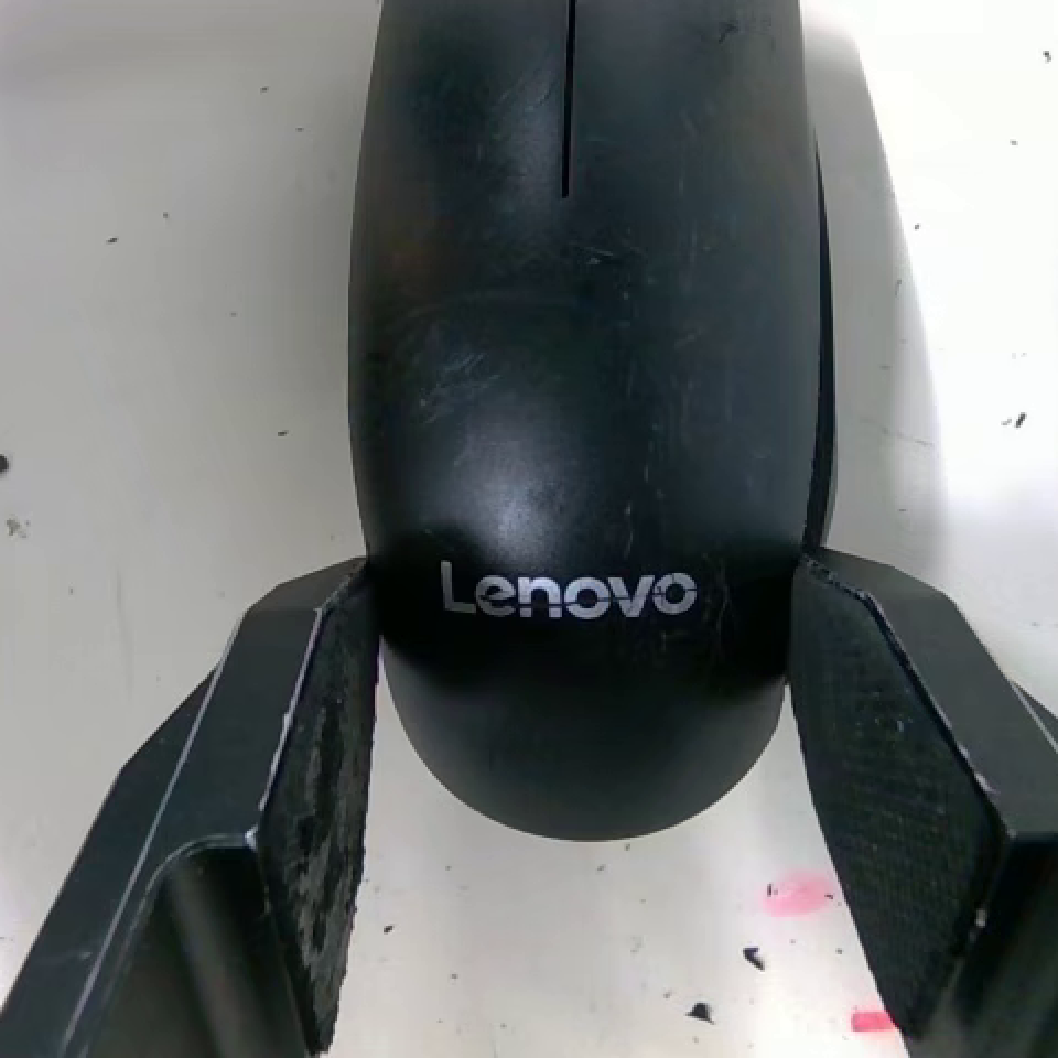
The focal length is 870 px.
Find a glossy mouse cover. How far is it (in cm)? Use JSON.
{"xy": [589, 274], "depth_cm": 8.6}
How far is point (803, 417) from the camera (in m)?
0.09
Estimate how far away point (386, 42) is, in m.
0.10
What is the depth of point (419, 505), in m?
0.09
